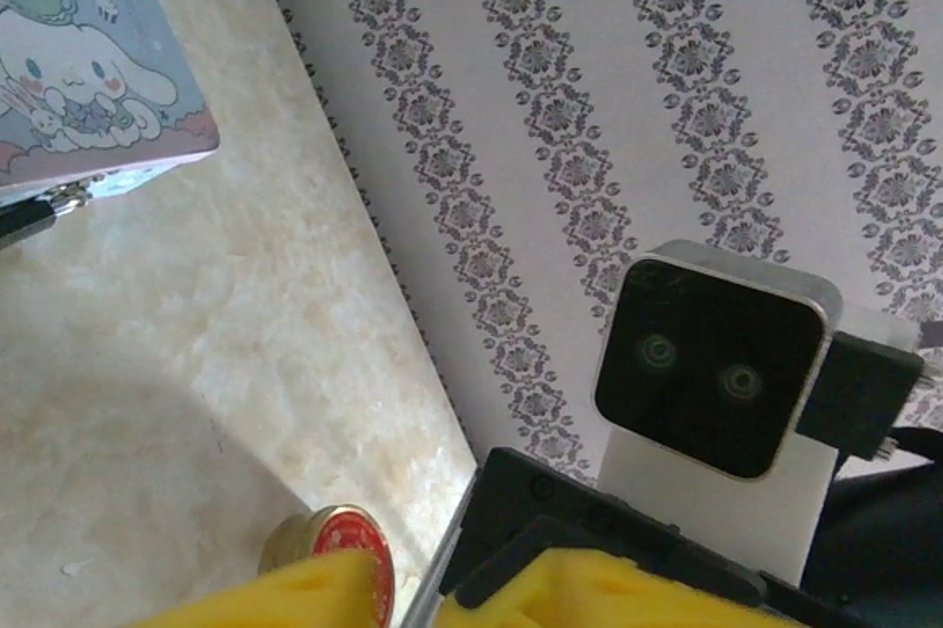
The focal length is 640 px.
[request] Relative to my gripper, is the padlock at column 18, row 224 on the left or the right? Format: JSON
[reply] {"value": "left"}
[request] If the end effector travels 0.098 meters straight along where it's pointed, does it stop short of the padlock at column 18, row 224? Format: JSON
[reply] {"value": true}
